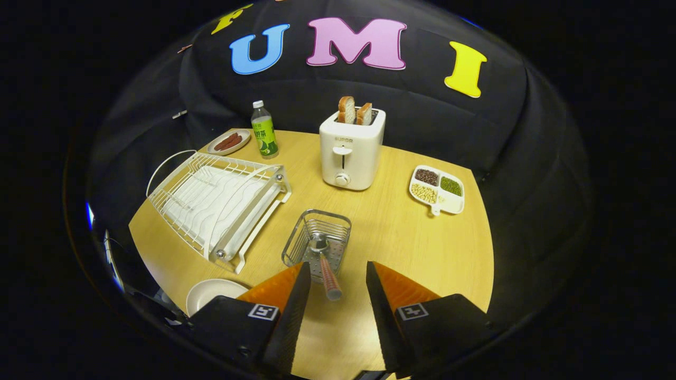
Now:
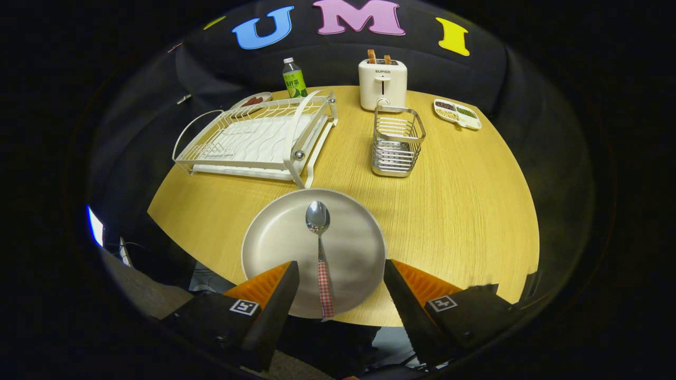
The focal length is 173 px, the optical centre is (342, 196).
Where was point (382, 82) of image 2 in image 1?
[342, 155]
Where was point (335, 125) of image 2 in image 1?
[284, 201]
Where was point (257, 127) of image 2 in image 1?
[219, 181]
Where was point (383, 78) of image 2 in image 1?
[342, 151]
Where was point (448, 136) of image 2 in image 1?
[410, 228]
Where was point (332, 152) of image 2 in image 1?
[267, 239]
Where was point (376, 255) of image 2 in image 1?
hidden
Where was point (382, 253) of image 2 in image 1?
hidden
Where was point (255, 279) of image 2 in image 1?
on the gripper
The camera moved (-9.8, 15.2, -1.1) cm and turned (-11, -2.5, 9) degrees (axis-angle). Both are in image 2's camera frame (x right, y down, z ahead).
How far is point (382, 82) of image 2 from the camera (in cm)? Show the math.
In image 1: (342, 155)
Lens distortion: too large to triangulate
Depth ≈ 30.7 cm
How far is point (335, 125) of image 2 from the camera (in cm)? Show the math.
In image 1: (284, 201)
Lens distortion: too large to triangulate
Depth ≈ 37.3 cm
